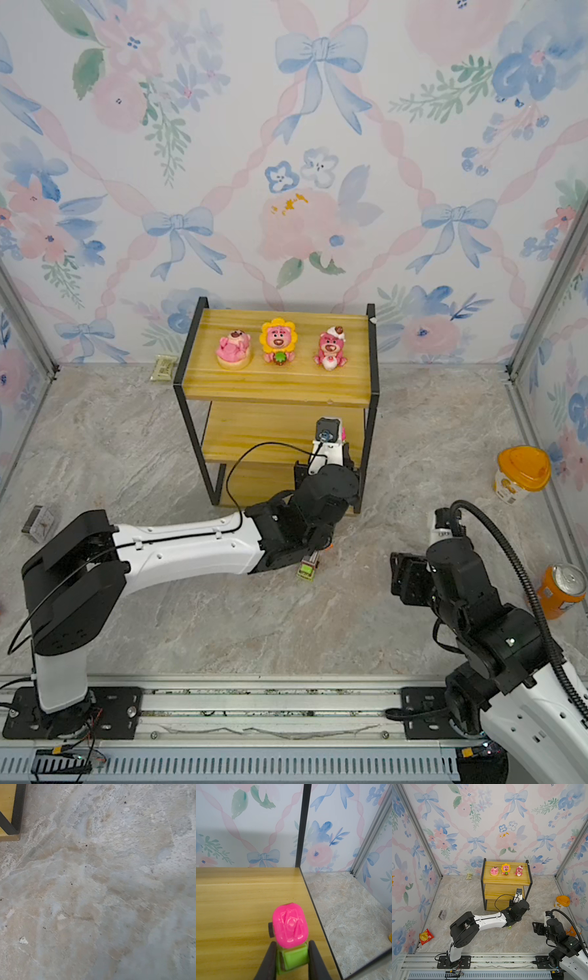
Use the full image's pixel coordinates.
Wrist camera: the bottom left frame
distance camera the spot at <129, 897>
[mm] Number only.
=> 213
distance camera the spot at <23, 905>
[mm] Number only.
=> 218
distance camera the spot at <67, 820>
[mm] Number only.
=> 240
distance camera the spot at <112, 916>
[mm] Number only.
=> 209
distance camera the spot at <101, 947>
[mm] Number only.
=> 203
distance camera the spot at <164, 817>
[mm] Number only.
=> 231
